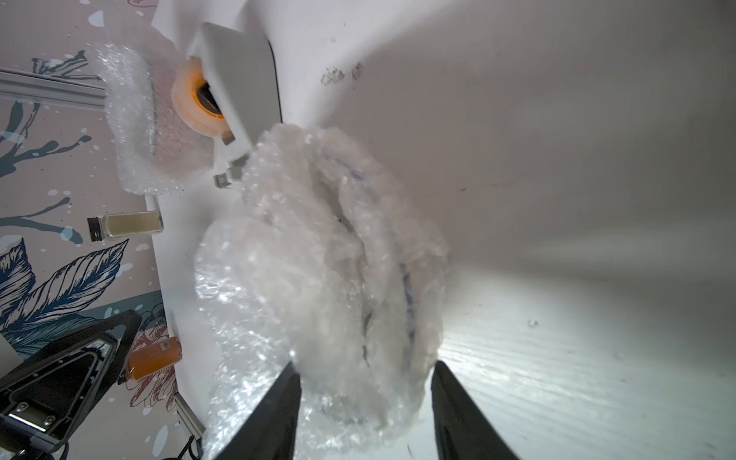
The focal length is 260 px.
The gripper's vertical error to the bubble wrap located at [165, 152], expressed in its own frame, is 3.4cm up.
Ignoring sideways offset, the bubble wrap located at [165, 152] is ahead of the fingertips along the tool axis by 20.8cm.
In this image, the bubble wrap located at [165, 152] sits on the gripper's left.
